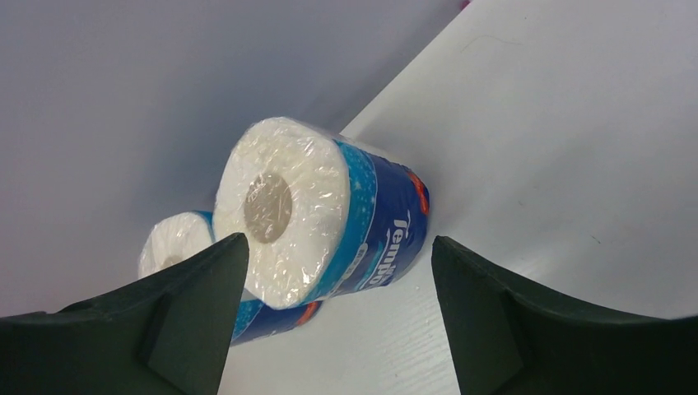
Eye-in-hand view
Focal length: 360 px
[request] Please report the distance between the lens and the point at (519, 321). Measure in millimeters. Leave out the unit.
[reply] 75
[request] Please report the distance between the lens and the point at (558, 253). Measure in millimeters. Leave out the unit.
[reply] 212
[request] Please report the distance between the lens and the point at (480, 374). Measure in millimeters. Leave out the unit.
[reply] 97
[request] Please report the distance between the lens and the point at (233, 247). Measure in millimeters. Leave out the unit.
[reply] 128
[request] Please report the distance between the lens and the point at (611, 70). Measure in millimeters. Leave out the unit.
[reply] 204
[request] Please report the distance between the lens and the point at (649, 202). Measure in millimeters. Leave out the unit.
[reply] 189
